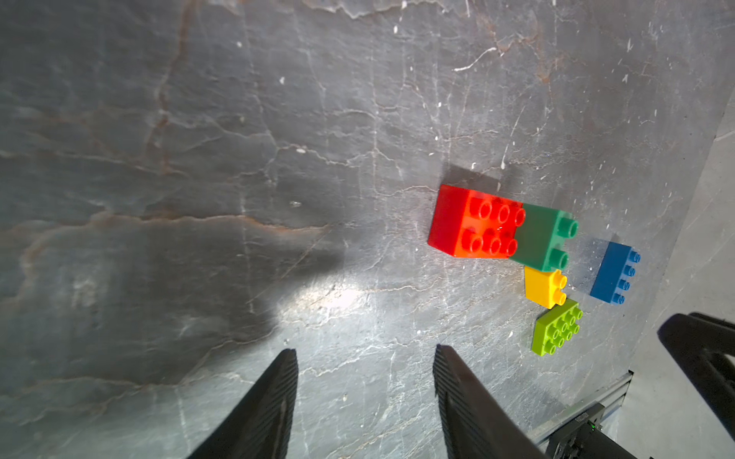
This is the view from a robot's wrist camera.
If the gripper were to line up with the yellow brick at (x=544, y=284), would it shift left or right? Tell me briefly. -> Right, I think.
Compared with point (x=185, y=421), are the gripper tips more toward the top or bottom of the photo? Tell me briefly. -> The gripper tips are nearer the top of the photo than point (x=185, y=421).
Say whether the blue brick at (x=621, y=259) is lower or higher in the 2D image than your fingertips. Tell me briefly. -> The blue brick at (x=621, y=259) is higher in the 2D image.
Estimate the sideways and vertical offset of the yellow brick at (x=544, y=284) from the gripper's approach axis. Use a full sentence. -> It's 13.6 centimeters right and 4.0 centimeters down in the gripper's frame.
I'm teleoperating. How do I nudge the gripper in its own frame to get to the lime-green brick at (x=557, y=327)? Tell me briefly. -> Move 18.0 centimeters right, 10.4 centimeters down and 11.0 centimeters forward.
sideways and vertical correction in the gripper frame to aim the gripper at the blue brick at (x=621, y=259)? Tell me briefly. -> You'd move 28.6 centimeters right and 7.7 centimeters down.
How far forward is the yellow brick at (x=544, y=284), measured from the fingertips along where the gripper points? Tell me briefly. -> Around 9.1 centimeters forward.
